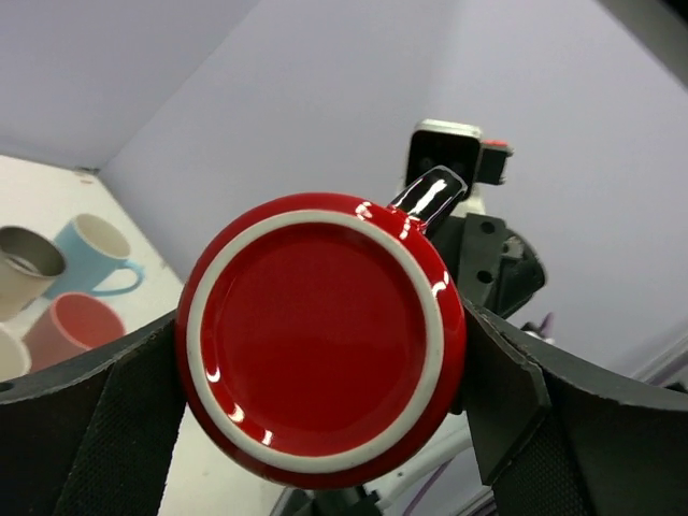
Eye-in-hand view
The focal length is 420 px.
the depth at point (641, 413)?
A. 19 centimeters
B. 34 centimeters
C. 6 centimeters
D. 10 centimeters
C
the depth at point (77, 92)?
A. 72 centimeters
B. 47 centimeters
A
the depth at point (75, 192)?
A. 155 centimeters
B. 76 centimeters
B
the depth at point (123, 58)?
A. 106 centimeters
B. 153 centimeters
C. 73 centimeters
C
